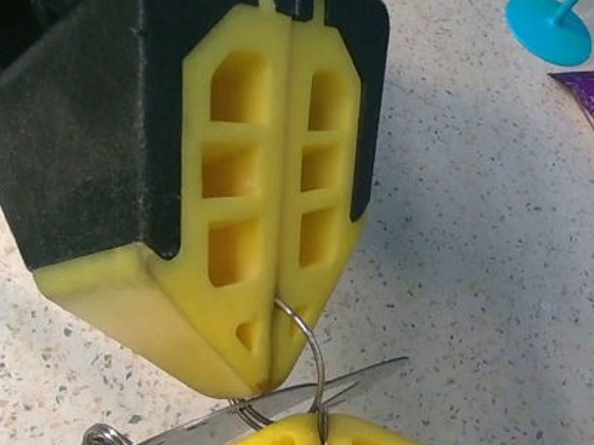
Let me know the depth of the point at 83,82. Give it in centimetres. 7.2
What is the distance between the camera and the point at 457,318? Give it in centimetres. 29.0
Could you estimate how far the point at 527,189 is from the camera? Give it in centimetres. 34.4
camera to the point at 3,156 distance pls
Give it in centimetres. 8.9
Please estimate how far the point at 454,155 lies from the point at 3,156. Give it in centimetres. 29.3
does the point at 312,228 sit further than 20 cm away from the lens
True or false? false
